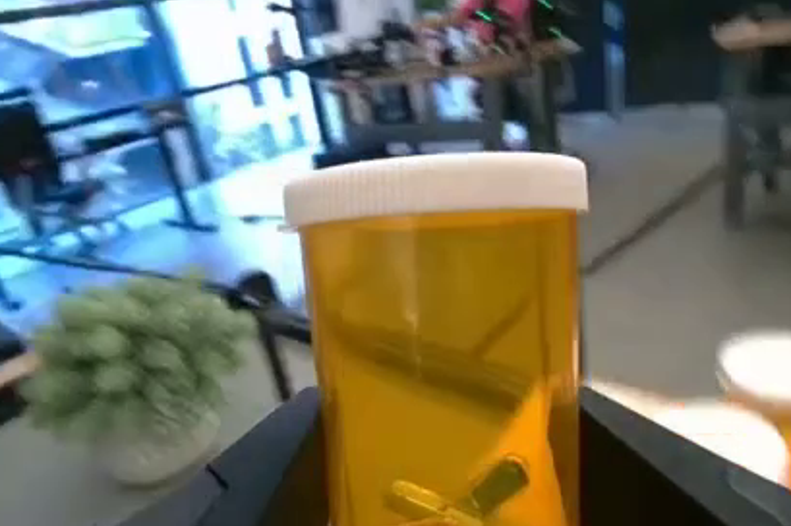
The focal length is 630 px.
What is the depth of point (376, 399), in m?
0.084
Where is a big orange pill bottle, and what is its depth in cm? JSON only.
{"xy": [445, 405], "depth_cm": 8.1}
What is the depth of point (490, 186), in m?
0.077
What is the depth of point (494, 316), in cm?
7.9
